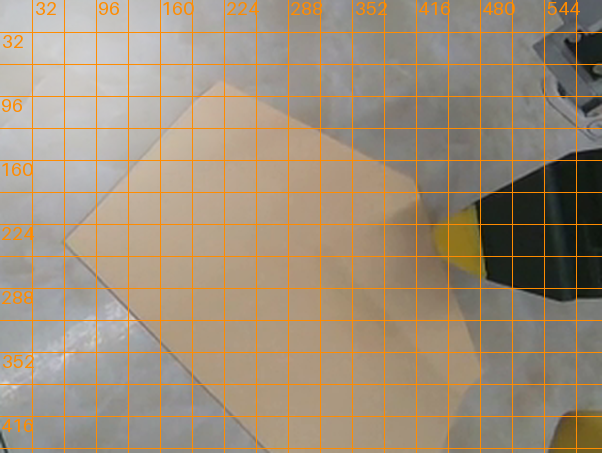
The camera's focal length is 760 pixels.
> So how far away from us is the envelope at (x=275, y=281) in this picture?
~38.0 cm
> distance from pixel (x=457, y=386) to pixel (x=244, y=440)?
~15.0 cm
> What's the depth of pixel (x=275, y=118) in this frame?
~41.4 cm
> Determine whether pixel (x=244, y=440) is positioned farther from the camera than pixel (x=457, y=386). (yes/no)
no
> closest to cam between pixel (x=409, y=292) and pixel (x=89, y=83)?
pixel (x=89, y=83)
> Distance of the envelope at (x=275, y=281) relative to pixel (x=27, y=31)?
~16.9 cm
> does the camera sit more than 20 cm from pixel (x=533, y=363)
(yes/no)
yes
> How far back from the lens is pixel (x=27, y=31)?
~32.7 cm
